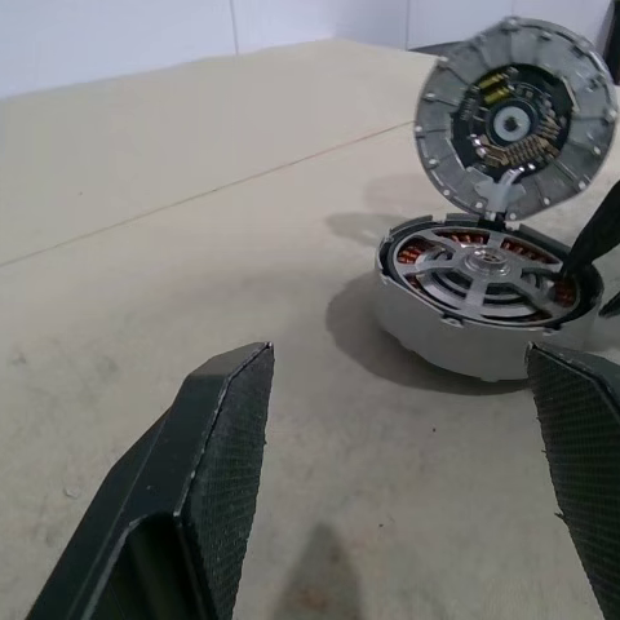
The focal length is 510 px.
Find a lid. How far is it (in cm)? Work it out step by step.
Position in the image: (516, 122)
Edge pixels: (423, 165), (608, 73)
Apparent span = √((608 − 423)² + (165 − 73)²) = 207 px
Physical span ≈ 8.2 cm
Depth = focal length × physical span ÷ apparent span = 510 × 8.2 ÷ 207 = 20.2 cm
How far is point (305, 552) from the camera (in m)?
0.14
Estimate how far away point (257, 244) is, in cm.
28.3
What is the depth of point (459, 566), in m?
0.14
